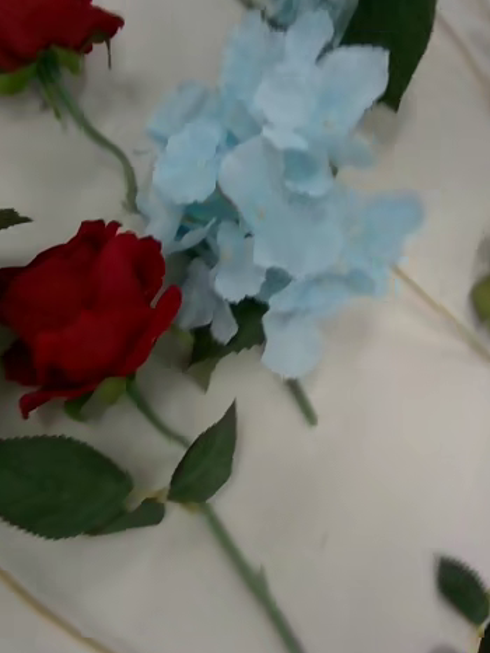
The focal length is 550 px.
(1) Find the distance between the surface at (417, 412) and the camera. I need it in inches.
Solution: 14.3 in, roughly.
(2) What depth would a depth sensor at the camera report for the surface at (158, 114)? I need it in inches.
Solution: I'd estimate 11.8 in.
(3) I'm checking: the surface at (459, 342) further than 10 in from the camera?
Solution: yes
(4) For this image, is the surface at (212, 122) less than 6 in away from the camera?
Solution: no
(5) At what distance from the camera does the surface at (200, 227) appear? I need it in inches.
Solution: The depth is 11.3 in.
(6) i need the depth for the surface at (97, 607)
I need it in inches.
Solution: The camera is 9.7 in from the surface at (97, 607).
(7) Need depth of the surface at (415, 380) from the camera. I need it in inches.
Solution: The camera is 14.6 in from the surface at (415, 380).
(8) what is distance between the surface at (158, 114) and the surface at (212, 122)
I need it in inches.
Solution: Close to 1.7 in.
